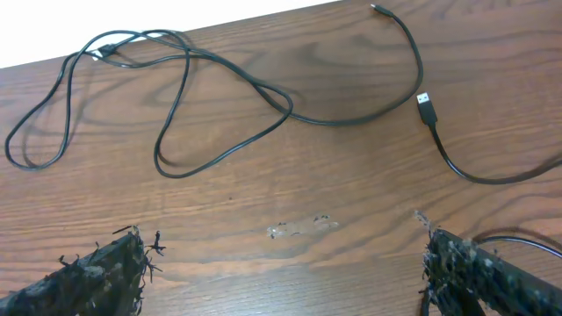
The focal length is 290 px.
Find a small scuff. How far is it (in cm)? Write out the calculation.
Position in the image: (302, 226)
Endpoints: (267, 234), (332, 220)
Size in the image = sqrt((332 - 267)**2 + (234 - 220)**2) = 66 px
Physical size ~ 7.7 cm
Distance = focal length * physical size / size in the image = 290 * 7.7 / 66 = 33.8 cm
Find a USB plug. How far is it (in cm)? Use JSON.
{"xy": [425, 104], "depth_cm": 34.1}
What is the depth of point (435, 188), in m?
0.322
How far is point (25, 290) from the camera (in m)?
0.062
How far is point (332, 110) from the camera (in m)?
0.363
